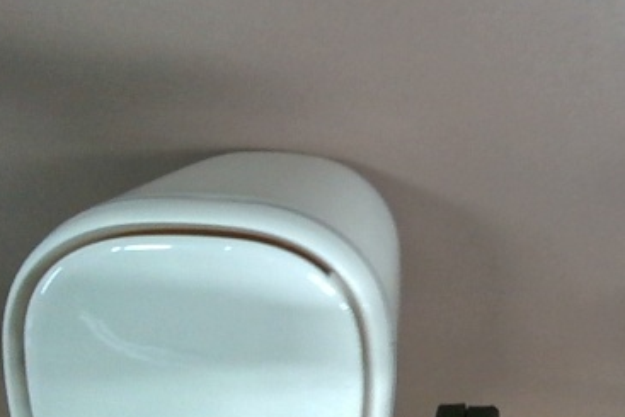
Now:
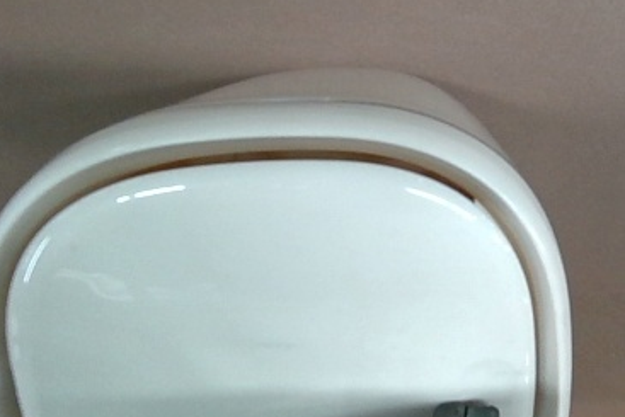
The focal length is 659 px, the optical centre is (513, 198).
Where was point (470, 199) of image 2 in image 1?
[319, 273]
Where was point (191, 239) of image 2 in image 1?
[143, 282]
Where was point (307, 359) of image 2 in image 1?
[210, 364]
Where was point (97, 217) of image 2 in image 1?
[88, 263]
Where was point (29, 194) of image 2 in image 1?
[49, 247]
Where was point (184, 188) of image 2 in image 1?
[142, 251]
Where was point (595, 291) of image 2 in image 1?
[475, 337]
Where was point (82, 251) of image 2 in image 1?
[76, 283]
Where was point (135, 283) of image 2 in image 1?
[106, 305]
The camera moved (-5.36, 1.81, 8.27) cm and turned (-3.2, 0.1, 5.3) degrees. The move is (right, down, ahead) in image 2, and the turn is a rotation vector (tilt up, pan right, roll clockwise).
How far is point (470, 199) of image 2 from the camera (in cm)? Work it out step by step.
In image 1: (319, 273)
Lens distortion: small
Corrected for the turn = (319, 273) rotated by (3.2, -0.1, -5.3) degrees = (325, 254)
Shift in x = 325 − 470 = -145 px
Pixels from centre = 325 − 513 = -188 px
Depth = (focal length × move right − pixels from centre × move ahead) ÷ shift = (659 × (-5.36) − (-188) × 8.27) ÷ (-145) = (-3532.24 − (-1554.76)) ÷ (-145) = -1977.48 ÷ (-145) = 13.6 cm
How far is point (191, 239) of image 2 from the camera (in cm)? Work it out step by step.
In image 1: (143, 282)
Lens distortion: small
Corrected for the turn = (143, 282) rotated by (3.2, -0.1, -5.3) degrees = (152, 279)
Shift in y = 279 − 239 = 40 px
Pixels from centre = 279 − 198 = 81 px
Depth = (focal length × move down − pixels from centre × move ahead) ÷ shift = (659 × 1.81 − 81 × 8.27) ÷ 40 = (1192.79 − 669.87) ÷ 40 = 522.92 ÷ 40 = 13.1 cm
